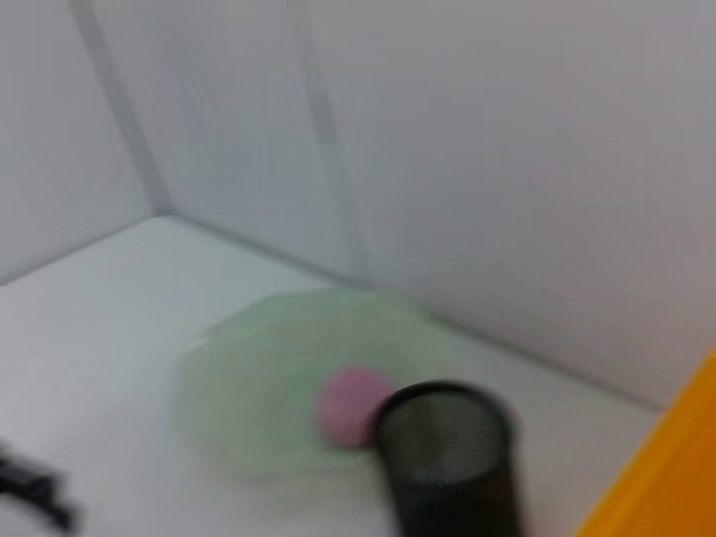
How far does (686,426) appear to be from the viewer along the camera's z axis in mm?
373

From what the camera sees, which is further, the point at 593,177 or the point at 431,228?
the point at 431,228

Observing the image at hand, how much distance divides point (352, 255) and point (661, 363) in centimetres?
29.4

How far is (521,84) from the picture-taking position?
16.51 inches

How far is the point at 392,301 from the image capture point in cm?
62.3

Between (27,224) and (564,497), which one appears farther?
(27,224)

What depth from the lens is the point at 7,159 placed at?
823 millimetres

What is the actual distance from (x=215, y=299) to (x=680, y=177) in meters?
0.495

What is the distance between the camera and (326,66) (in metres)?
0.534

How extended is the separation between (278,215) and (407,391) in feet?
1.171

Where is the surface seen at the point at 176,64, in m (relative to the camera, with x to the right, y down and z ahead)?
(-0.192, -0.208, 0.691)

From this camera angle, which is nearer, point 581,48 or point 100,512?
point 581,48

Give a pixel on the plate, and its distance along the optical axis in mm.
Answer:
[258, 370], 589 mm

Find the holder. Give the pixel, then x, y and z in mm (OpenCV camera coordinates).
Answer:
(448,459), at (51, 116, 418)

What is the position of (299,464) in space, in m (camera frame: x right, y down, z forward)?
(-0.048, 0.142, 0.495)

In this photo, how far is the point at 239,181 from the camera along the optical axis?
731 millimetres

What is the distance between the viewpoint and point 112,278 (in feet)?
2.659

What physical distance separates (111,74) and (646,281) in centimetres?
64.5

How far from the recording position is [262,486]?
49.5cm
